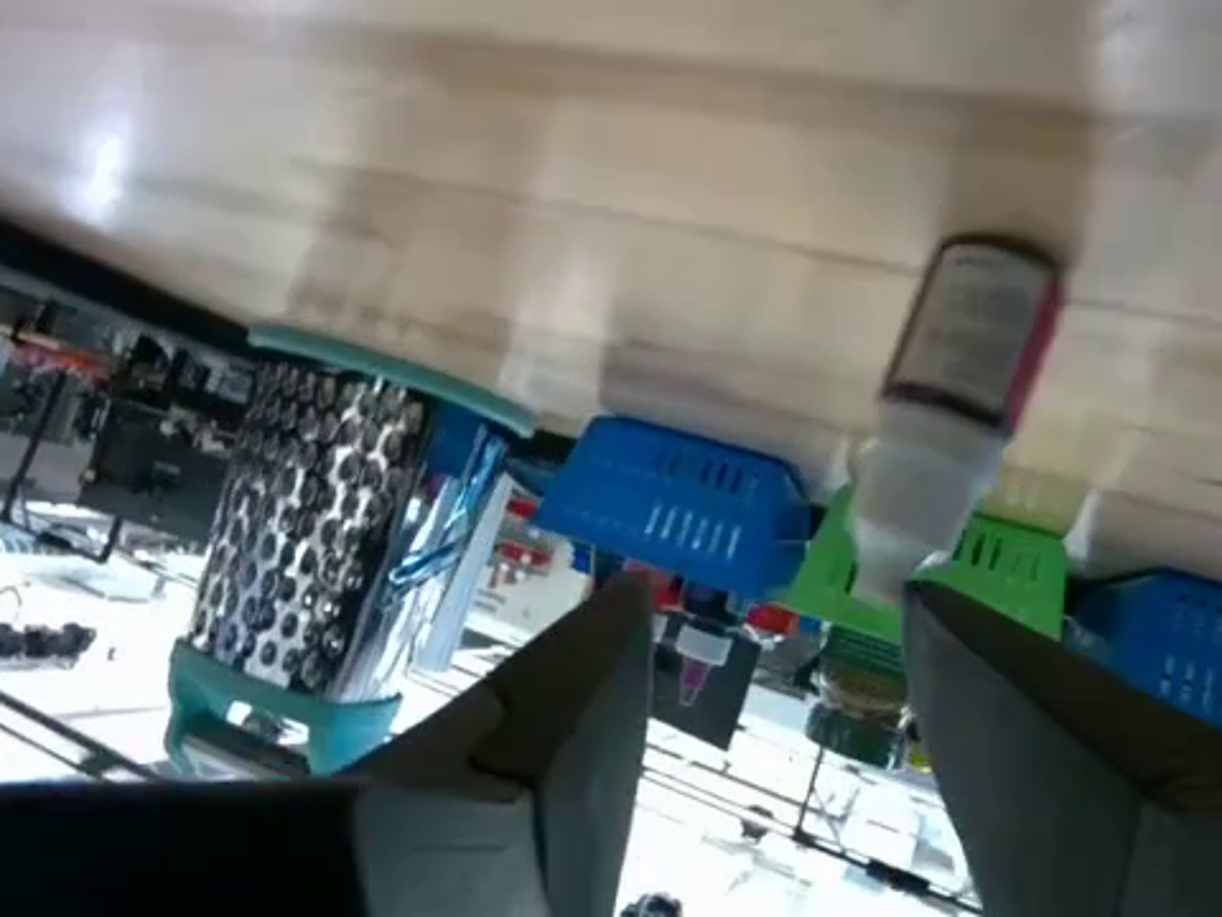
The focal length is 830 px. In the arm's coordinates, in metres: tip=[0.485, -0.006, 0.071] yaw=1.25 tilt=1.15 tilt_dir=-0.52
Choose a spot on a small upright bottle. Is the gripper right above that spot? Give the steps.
Small upright bottle: pixel (966, 357)
Going straight down, the gripper lands at: (873, 391)
Gap right in the image ≈ 0.008 m
Gap up in the image ≈ 0.007 m
Image right, in the arm's axes = (cos(yaw), sin(yaw)) = (cos(1.25), sin(1.25)) = (0.315, 0.949)
Image up, in the arm's axes = (-sin(yaw), cos(yaw)) = (-0.949, 0.315)
Move = gap right · image right + gap up · image up = 0.008 · (0.315, 0.949) + 0.007 · (-0.949, 0.315) = (-0.004, 0.010) m
Target = tip + move = (0.485, -0.006) + (-0.004, 0.010) = (0.481, 0.004) m
Distance to move = √((-0.004)² + 0.010²) = 0.011 m
Lined up (within 0.02 m)? 0.011 < 0.02, so yes
